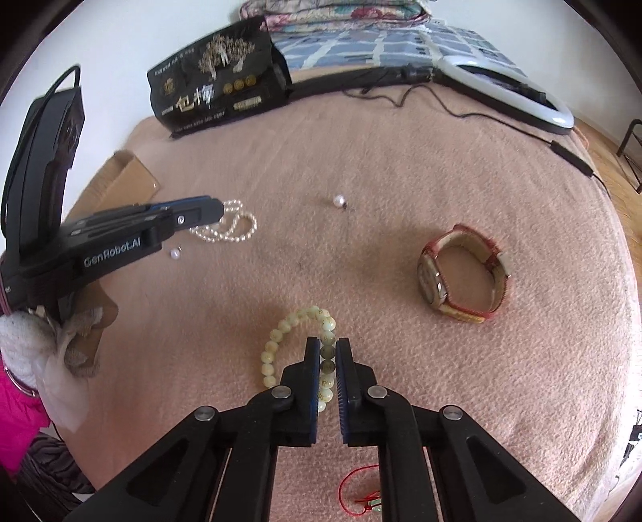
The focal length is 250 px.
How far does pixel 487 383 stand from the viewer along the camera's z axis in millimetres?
113

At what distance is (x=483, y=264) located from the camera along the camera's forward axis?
14.2cm

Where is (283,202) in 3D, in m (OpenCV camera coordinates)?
(-0.033, -0.064, 0.199)

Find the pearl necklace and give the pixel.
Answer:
(232, 232)

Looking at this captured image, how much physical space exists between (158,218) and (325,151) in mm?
171

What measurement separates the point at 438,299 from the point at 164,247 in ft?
0.809

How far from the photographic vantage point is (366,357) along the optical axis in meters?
0.137

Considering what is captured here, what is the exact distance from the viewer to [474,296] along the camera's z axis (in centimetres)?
13.6

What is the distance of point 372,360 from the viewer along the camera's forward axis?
13.5 centimetres

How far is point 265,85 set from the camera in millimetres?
257

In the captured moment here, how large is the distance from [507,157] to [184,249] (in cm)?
33.3

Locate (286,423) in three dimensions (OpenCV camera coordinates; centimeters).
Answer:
(-1.2, 4.6, 6.9)

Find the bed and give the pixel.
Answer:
[401,168]

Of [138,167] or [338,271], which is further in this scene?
[138,167]

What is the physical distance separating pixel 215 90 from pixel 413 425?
16.83 inches

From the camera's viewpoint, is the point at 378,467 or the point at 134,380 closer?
the point at 378,467

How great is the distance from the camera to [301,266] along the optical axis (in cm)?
17.0

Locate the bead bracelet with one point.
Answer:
(281,333)

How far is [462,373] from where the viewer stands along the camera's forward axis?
0.394ft

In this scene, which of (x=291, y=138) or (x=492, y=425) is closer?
(x=492, y=425)
